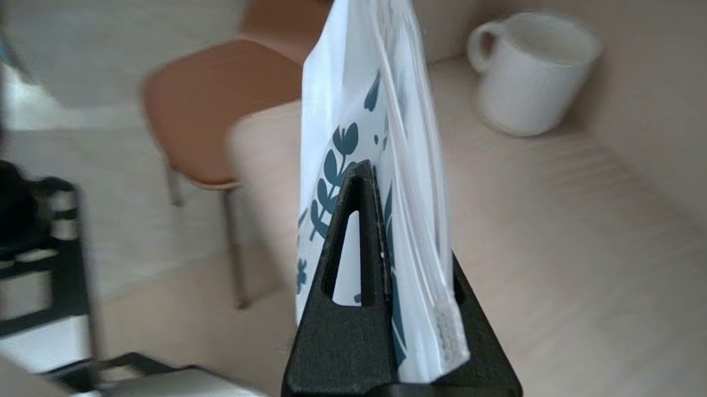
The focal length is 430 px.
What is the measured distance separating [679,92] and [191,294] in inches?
42.97

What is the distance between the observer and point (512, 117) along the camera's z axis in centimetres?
43.1

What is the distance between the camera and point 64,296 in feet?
1.541

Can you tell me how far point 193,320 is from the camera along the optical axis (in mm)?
1087

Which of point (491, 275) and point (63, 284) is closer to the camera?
point (491, 275)

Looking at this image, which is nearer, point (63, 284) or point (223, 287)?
point (63, 284)

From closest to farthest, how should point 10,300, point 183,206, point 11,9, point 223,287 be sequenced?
point 10,300 → point 223,287 → point 183,206 → point 11,9

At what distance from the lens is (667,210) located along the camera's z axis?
16.00 inches

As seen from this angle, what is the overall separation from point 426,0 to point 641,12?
7.82 inches

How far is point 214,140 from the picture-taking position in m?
0.822

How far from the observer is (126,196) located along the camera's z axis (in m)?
1.318

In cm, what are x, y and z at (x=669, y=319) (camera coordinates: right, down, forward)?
(24.1, 9.2, 33.5)

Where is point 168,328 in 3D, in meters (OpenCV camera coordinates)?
(-0.466, 0.327, 1.072)

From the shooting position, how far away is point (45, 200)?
53.6 centimetres

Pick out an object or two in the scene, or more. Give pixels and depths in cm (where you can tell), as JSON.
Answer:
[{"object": "bag", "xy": [371, 82]}, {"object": "ribbed white mug", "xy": [529, 74], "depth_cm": 40.1}]

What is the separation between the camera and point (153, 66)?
1.716m

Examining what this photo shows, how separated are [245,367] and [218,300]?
19.2 centimetres

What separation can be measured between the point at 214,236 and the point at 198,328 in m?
0.273
